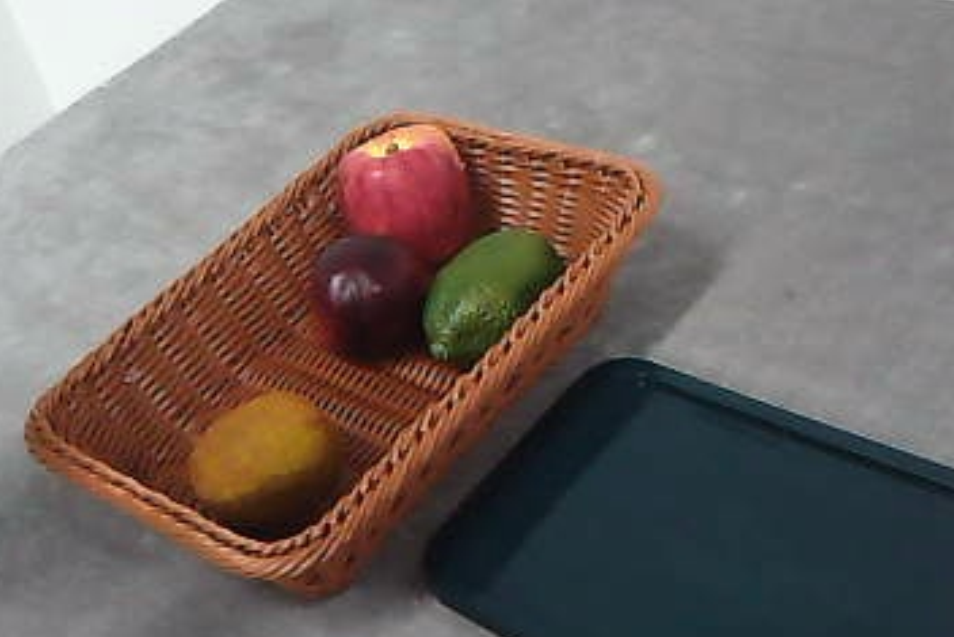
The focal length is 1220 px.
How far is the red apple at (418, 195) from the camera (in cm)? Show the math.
Physical size: about 6.6 cm
Opposite edges: (342, 211), (467, 186)
Apparent size = sqrt((467 - 342)^2 + (211 - 186)^2) = 127 px
Distance = focal length * physical size / apparent size = 1220 * 6.6 / 127 = 63.4 cm
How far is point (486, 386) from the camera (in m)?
0.520
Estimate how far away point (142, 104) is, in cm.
88.8
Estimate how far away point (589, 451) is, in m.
0.559
